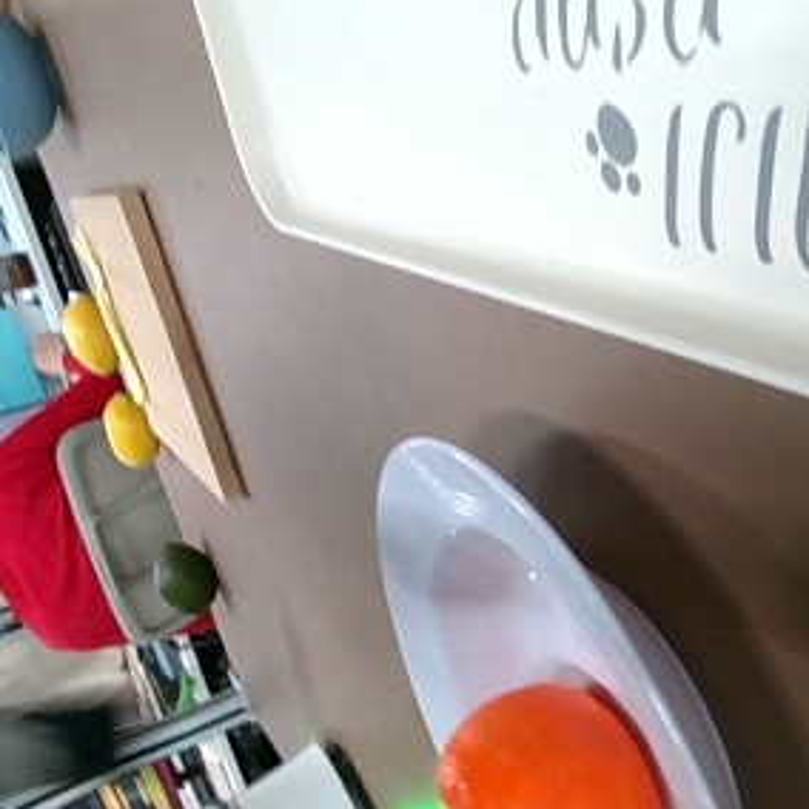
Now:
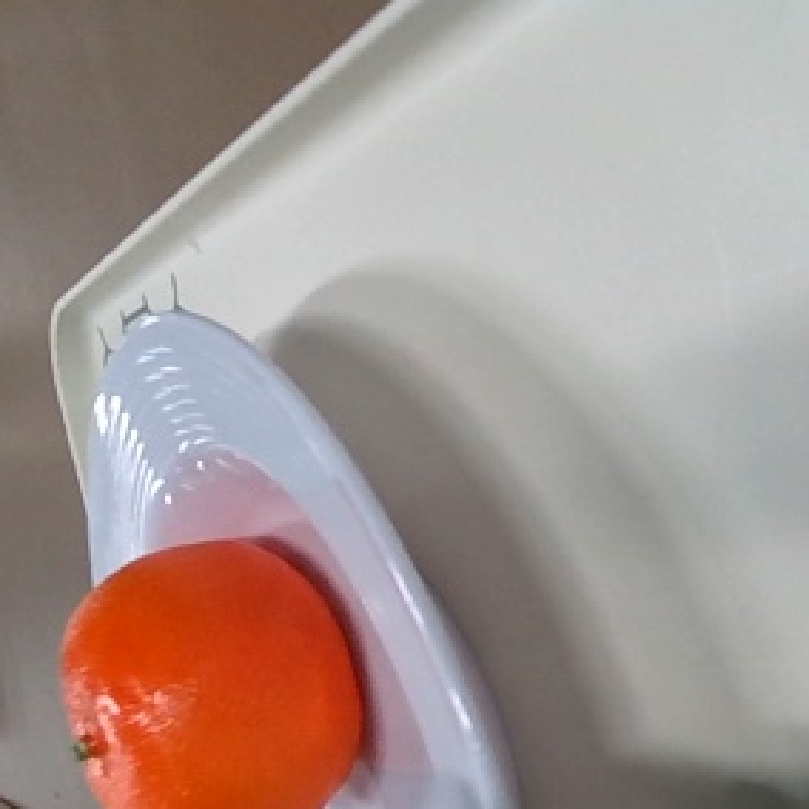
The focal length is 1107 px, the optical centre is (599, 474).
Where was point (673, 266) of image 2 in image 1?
out of view
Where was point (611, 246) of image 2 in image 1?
out of view
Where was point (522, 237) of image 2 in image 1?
out of view
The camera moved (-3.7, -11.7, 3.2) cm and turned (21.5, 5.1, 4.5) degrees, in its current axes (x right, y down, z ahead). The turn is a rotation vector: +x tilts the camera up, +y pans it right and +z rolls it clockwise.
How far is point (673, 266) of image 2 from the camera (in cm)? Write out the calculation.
In image 1: out of view, so can't triangulate
Depth ≈ 16.1 cm
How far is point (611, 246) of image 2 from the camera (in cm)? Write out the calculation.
In image 1: out of view, so can't triangulate
Depth ≈ 17.0 cm
